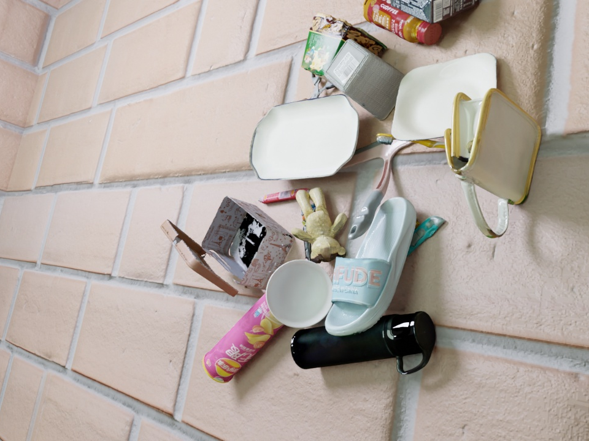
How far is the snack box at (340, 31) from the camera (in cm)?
105.8
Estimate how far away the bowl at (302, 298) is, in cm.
100.1
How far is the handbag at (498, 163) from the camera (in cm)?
75.6
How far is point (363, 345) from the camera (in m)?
0.851
